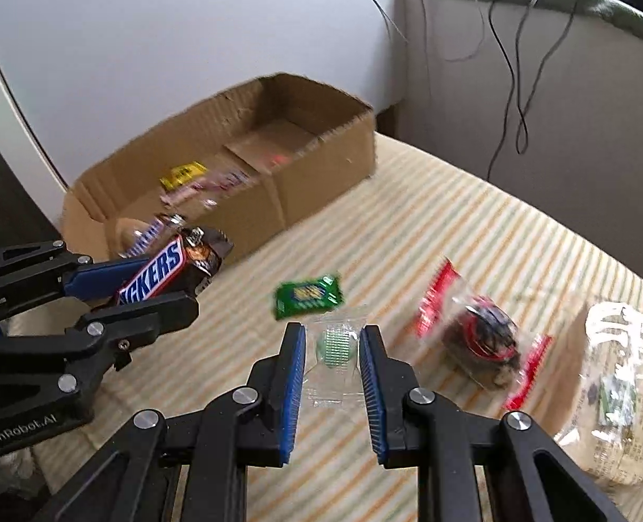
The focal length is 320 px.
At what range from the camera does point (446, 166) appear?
0.887ft

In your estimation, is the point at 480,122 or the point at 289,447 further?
the point at 480,122

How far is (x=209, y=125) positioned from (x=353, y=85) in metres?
0.310

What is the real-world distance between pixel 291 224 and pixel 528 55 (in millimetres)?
461

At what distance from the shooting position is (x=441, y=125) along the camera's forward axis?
58.8cm

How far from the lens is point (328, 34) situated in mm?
409

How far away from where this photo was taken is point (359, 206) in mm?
254

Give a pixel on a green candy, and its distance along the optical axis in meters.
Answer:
(335, 346), 0.121 meters

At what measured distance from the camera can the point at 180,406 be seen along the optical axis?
0.566 feet

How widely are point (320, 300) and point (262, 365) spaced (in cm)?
11.2

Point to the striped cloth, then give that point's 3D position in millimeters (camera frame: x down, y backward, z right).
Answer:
(432, 215), at (-35, -236, 84)

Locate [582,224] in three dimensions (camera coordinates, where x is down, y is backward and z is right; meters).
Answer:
(-0.063, -0.445, 0.471)

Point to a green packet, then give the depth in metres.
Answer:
[308,296], 0.207 metres

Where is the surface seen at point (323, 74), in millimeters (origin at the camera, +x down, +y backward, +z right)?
(-294, -451, 2)

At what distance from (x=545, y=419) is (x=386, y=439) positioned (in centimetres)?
12.4

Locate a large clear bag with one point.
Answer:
(626, 383)

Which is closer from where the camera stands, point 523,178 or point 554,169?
point 554,169

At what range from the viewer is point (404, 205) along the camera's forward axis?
24.6cm

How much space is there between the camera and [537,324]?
0.171m

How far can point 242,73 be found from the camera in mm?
365

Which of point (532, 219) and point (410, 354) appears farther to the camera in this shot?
point (532, 219)
